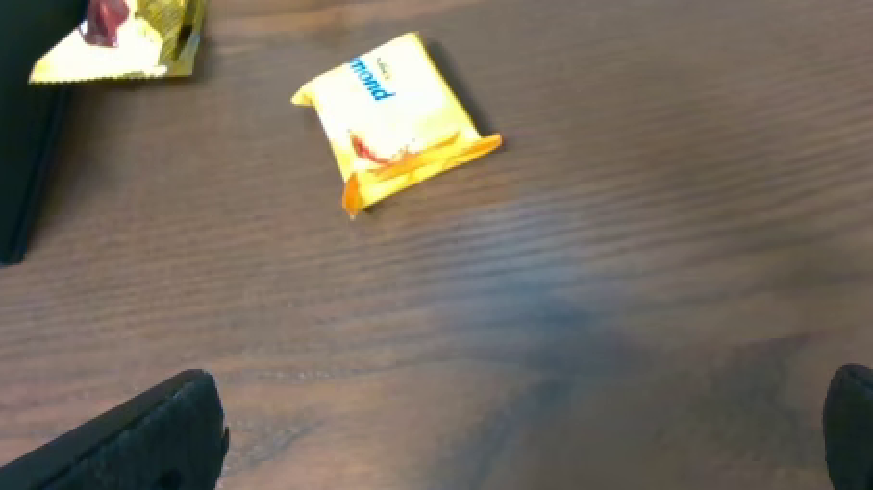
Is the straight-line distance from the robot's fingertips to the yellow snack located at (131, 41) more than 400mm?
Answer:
no
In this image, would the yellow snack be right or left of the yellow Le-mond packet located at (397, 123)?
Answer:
left
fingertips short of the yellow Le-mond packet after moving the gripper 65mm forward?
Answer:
yes
